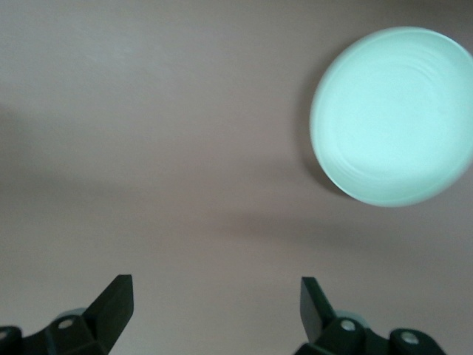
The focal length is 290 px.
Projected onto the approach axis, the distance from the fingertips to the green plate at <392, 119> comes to 24.0 cm.
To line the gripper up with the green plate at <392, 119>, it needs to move 22.5 cm right.
